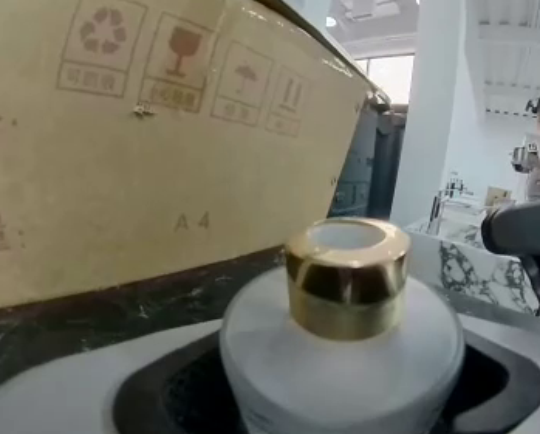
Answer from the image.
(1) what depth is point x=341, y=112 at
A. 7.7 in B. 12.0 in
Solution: B
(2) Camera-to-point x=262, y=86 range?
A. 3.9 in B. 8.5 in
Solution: B
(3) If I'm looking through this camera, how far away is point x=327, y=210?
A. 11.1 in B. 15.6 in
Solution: B
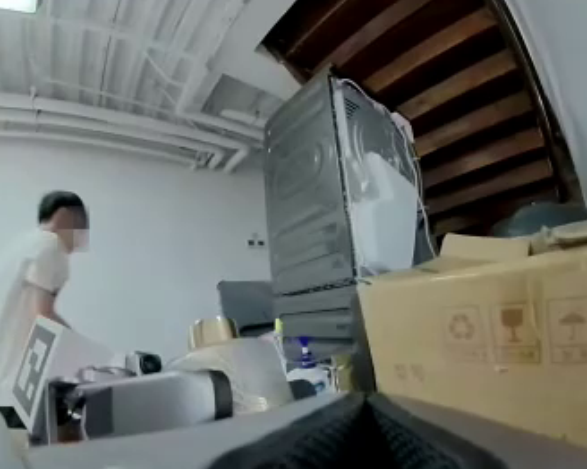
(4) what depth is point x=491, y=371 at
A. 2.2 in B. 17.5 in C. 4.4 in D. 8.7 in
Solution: D
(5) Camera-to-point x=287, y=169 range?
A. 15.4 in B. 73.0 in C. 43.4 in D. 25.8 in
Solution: C
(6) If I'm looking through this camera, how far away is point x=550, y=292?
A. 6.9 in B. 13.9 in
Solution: A
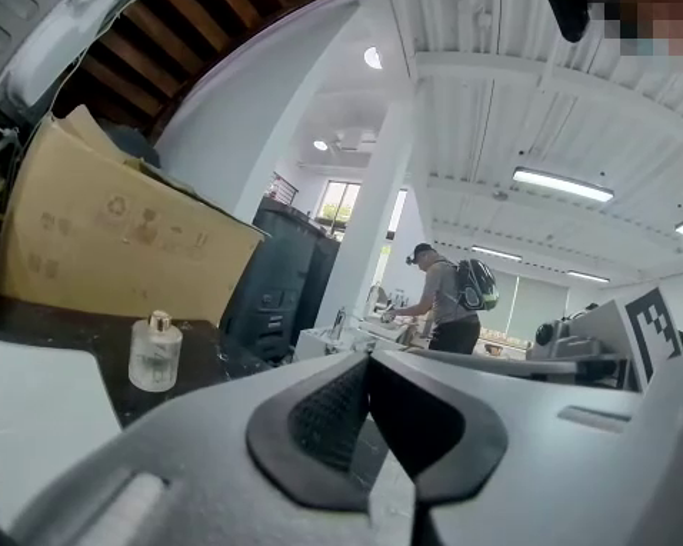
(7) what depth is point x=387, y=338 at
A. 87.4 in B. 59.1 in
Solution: B
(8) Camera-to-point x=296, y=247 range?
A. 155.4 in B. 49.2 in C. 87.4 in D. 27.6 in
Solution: B
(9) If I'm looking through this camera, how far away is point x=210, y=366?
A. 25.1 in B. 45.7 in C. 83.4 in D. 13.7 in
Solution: D
